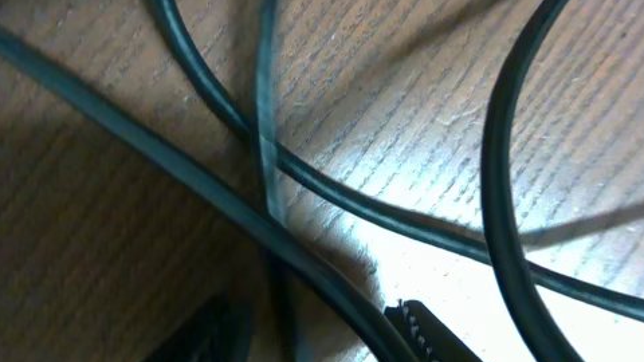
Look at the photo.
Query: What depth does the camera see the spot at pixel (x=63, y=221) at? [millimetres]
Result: I'd say 88 mm.
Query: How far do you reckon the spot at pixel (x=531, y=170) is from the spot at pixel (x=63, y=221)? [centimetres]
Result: Estimated: 10.9 cm.
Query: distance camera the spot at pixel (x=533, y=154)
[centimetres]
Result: Roughly 11.0 cm.
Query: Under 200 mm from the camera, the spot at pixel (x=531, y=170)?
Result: Yep.
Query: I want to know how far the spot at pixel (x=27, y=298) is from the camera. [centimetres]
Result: About 8.9 cm from the camera.
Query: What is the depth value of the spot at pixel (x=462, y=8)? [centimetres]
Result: Around 10.1 cm.
